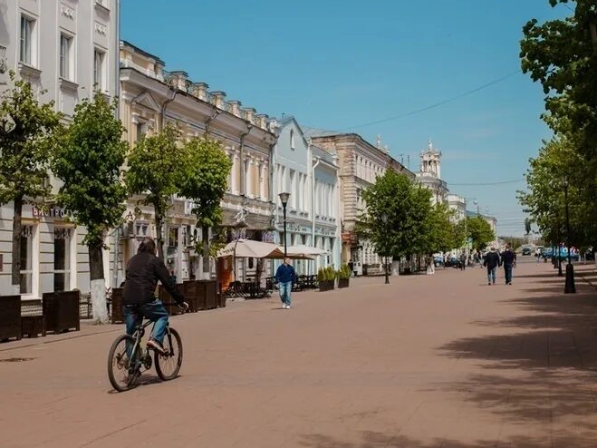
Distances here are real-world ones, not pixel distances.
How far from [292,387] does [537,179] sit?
51.7 metres

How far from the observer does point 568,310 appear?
89.5 feet

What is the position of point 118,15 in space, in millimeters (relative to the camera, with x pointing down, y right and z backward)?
(-7623, -6616, -36123)

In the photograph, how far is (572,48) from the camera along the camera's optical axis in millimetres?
14881

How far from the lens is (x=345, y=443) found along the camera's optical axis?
332 inches

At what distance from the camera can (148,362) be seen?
1271 centimetres

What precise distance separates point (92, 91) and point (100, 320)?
9987mm

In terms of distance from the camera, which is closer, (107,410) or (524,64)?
(107,410)

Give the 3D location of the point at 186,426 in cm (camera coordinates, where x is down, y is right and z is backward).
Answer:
(192, -107, -955)

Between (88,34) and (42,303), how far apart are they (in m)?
12.7

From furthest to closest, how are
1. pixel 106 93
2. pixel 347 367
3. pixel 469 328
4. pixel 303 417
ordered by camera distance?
pixel 106 93, pixel 469 328, pixel 347 367, pixel 303 417

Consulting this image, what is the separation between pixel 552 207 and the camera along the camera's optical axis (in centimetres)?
5990

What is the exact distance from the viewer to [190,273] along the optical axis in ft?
142

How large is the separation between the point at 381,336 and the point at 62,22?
17.5m

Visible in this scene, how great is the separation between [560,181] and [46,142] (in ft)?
127

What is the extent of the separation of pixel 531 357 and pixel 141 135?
70.8 feet

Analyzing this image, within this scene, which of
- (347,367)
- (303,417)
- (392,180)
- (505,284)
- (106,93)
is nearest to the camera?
(303,417)

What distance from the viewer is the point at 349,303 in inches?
1416

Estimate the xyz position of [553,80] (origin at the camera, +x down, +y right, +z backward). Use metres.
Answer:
(-2.30, 4.09, -15.87)

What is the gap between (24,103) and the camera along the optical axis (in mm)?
23693

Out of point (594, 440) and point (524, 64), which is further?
point (524, 64)

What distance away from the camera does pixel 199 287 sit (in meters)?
33.4

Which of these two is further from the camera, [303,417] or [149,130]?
[149,130]
